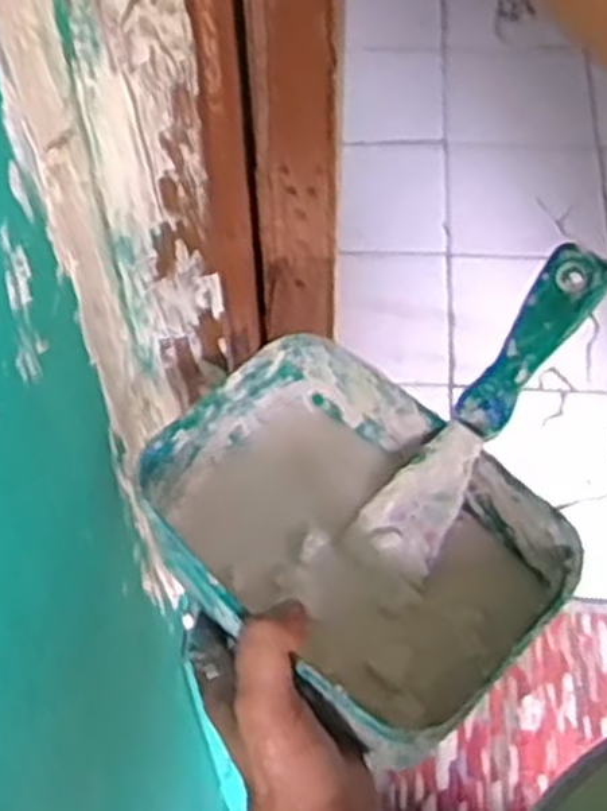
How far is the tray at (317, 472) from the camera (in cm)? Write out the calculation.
Edges: (203, 396), (507, 670)
True size ≈ 20.5 cm
Apparent size = √((507 - 203)² + (670 - 396)²) = 409 px
Focal length ≈ 1010 px
Distance from the camera = focal length · true size / apparent size = 1010 · 20.5 / 409 = 50.6 cm
